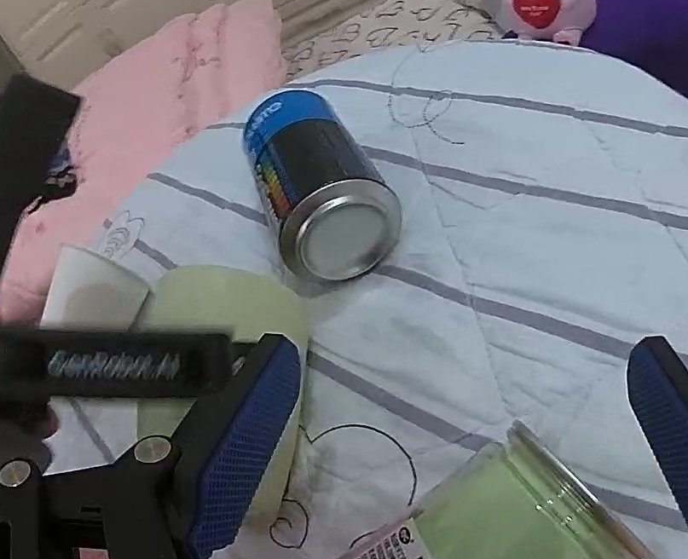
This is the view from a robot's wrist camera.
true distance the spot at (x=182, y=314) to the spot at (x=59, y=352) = 101 millimetres.
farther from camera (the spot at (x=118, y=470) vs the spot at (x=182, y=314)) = The spot at (x=182, y=314).
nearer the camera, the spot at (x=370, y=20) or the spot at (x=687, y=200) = The spot at (x=687, y=200).
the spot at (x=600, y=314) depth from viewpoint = 202 millimetres.
